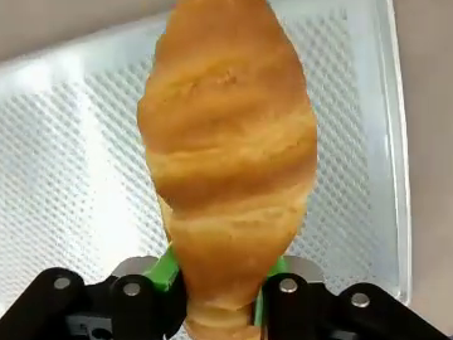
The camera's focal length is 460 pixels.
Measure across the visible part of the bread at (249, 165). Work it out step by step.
True span ≈ 4.2 cm
Edge pixels: (155, 188), (316, 149)
Span in the image = √((316 − 155)² + (188 − 149)²) = 166 px
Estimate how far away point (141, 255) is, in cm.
35.3
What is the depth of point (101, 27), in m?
0.290
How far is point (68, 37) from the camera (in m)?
0.291
